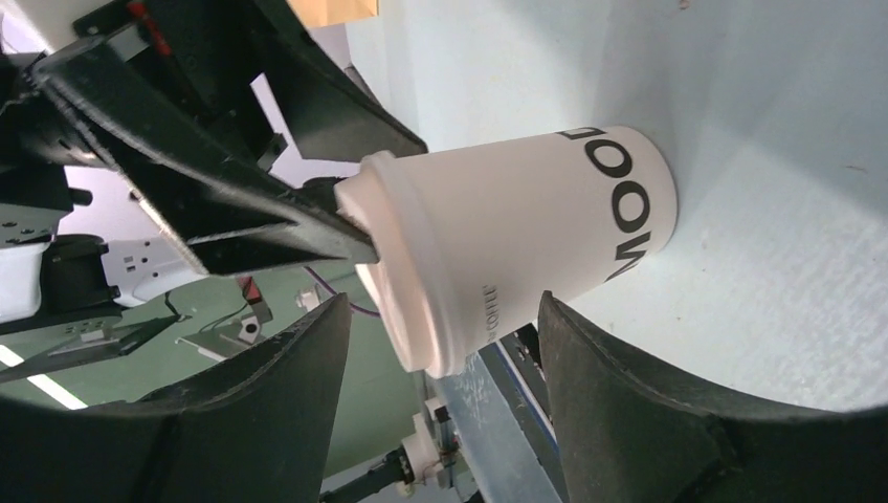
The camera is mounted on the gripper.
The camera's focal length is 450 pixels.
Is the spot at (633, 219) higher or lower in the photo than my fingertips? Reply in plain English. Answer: In the photo, the spot at (633, 219) appears higher than the fingertips.
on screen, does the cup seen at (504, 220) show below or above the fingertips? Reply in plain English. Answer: In the shot, the cup seen at (504, 220) is above the fingertips.
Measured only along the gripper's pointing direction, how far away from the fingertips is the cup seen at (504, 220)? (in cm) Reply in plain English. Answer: The cup seen at (504, 220) is 2.2 cm ahead.
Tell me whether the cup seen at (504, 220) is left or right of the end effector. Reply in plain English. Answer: Looks like right.
